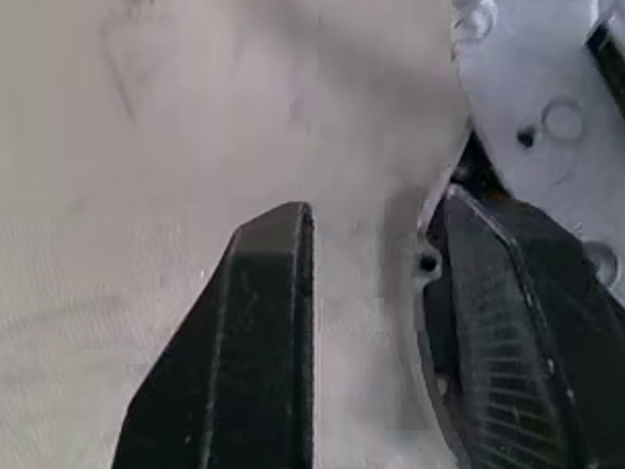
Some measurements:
The range from the camera to pixel 463,270 is 9.6 centimeters.
Of pixel 506,326 and pixel 278,23, nearest the camera position is pixel 506,326.
The photo places pixel 42,393 at a depth of 13.1 centimeters.
As the crow flies, pixel 42,393 to pixel 31,145 is 4.2 centimeters.
Measured in 3D, the distance from pixel 60,387 to pixel 463,270 is 7.1 centimeters.
Looking through the camera, pixel 272,387 is about 6.7 centimeters away.
Straight-line distance, pixel 506,326 to pixel 272,387: 2.4 centimeters.
Relative to the camera, pixel 31,145 sits at a depth of 13.7 centimeters.
